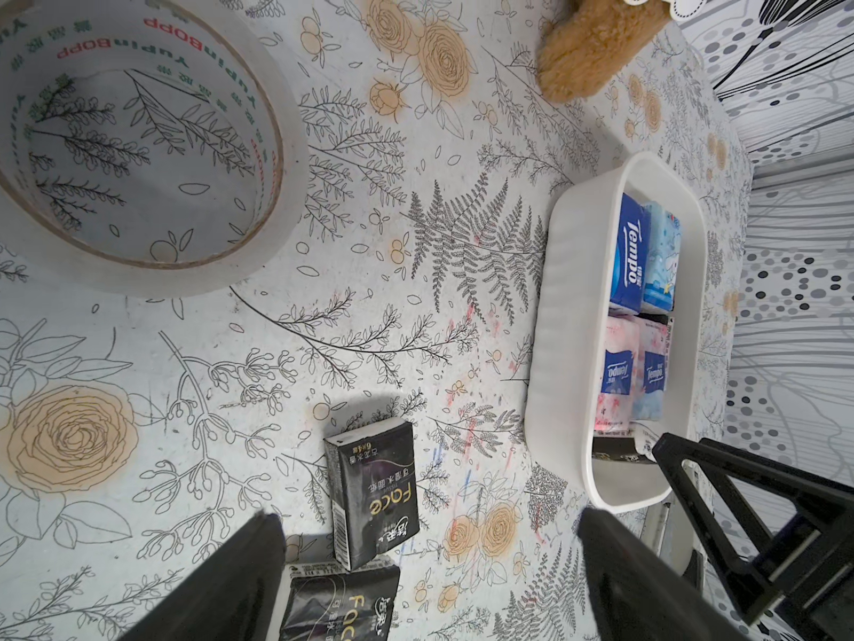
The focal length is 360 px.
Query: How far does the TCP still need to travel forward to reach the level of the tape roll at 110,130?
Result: 9.6 centimeters
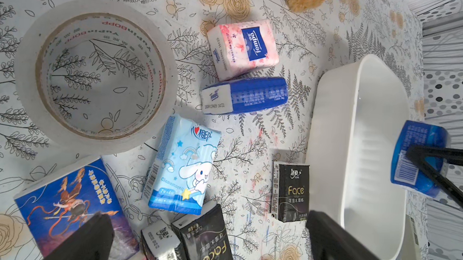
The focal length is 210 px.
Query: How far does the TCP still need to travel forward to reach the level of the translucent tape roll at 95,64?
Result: 11.1 centimeters
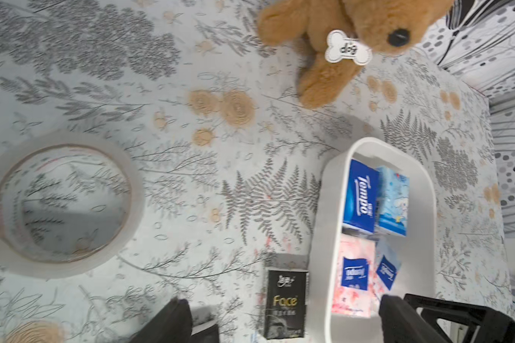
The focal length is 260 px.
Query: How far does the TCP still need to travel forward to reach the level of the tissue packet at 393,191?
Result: 20.6 centimeters
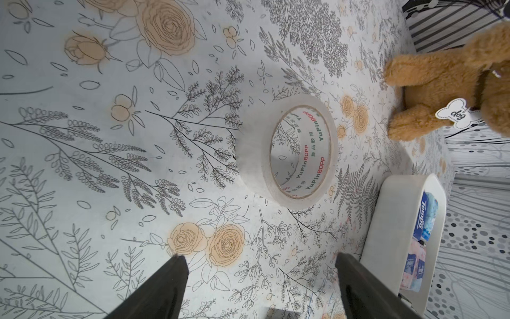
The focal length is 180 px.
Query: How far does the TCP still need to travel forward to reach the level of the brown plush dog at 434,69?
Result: 25.1 centimeters
